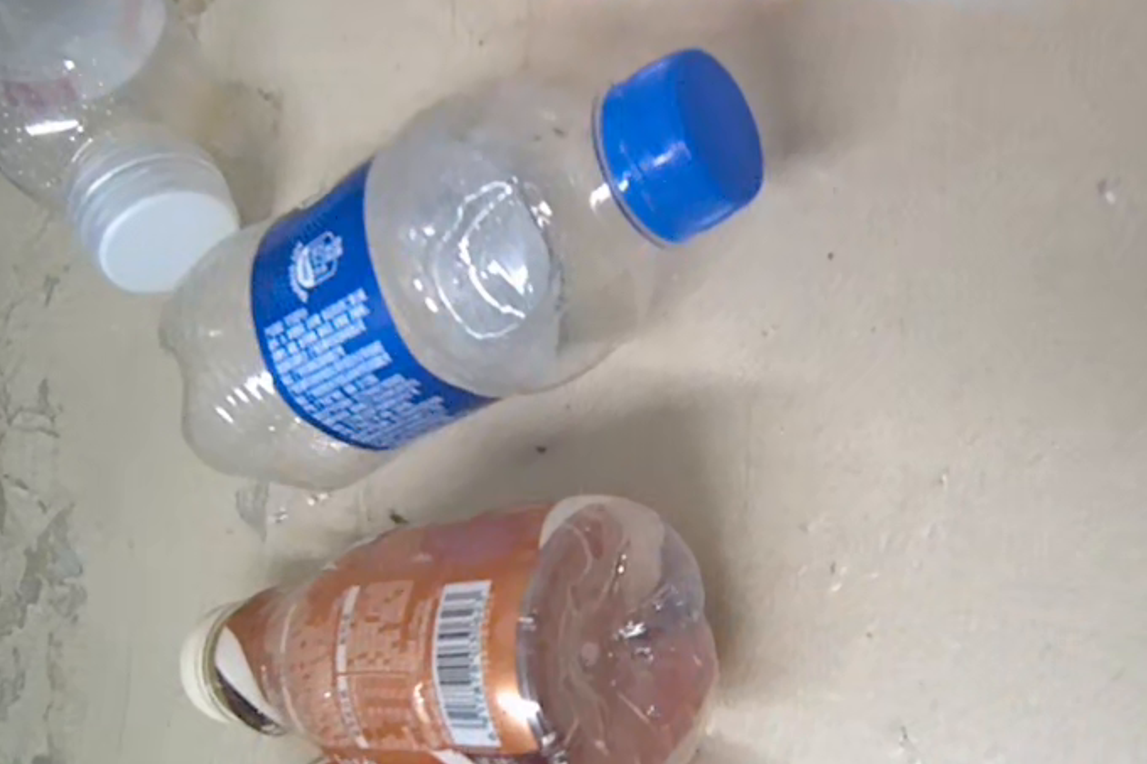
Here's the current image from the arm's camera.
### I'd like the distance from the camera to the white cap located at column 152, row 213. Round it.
12 inches

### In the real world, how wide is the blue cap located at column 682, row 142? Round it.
1 inch

